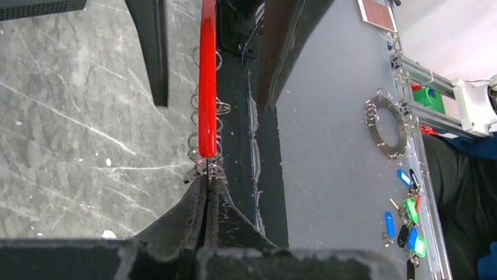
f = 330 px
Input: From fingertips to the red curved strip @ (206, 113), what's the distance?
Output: 42 millimetres
